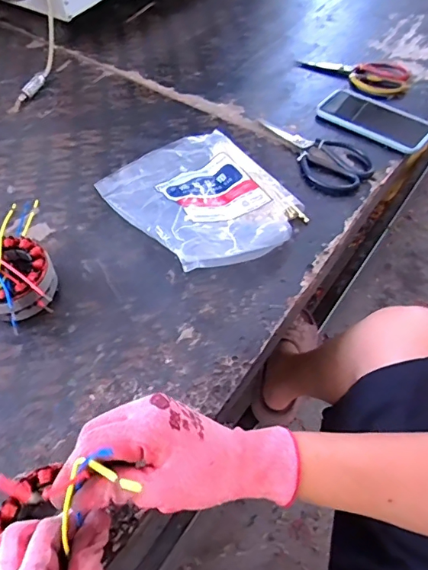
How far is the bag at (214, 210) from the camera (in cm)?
60.6
